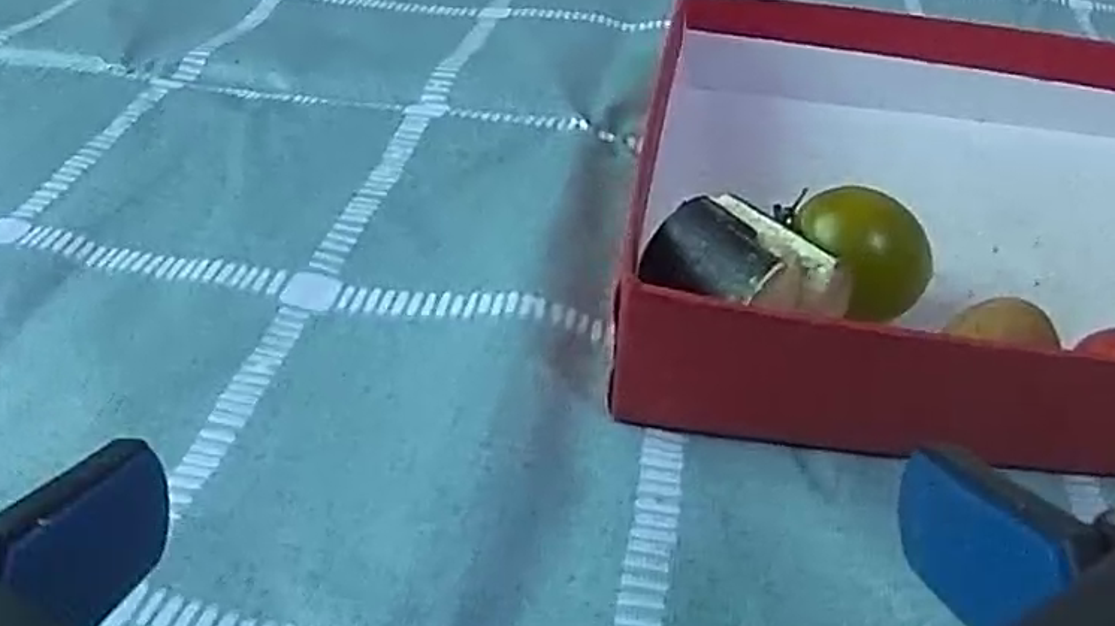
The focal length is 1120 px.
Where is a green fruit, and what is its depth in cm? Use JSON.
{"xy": [878, 241], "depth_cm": 24.2}
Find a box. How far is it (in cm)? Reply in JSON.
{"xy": [1102, 181], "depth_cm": 32.7}
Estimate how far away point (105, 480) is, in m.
0.12
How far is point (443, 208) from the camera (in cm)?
30.1
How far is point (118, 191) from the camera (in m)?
0.30
